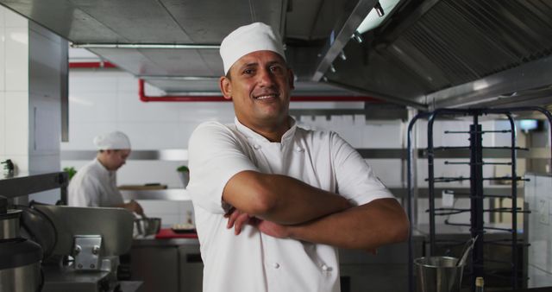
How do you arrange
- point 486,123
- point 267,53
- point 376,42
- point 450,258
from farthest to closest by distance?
1. point 486,123
2. point 376,42
3. point 450,258
4. point 267,53

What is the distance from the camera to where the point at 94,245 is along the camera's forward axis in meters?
2.34

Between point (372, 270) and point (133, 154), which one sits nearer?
point (372, 270)

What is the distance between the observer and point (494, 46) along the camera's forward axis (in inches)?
96.6

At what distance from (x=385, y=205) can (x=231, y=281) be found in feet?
1.35

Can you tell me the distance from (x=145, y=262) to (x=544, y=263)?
271 centimetres

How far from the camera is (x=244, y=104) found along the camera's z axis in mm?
1357

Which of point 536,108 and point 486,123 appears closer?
point 536,108

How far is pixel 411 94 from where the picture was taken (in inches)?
148

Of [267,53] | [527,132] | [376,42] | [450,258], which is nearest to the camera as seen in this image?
[267,53]

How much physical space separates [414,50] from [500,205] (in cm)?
243

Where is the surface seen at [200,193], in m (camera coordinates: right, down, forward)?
(-0.18, 0.11, 1.24)

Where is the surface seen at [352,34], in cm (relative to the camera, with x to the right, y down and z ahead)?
(31, -46, 218)

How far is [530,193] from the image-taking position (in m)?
2.99

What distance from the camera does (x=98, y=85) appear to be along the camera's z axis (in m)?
5.62

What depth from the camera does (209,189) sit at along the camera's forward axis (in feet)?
4.00

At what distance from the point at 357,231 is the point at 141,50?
2.27 meters

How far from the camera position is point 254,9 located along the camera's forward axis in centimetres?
223

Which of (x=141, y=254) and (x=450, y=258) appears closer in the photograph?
(x=450, y=258)

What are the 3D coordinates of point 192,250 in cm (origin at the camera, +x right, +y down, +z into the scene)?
(-63, 78, 399)

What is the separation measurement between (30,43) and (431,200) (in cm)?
227

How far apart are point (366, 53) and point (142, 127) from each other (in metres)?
2.86

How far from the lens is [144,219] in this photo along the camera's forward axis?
13.1 feet
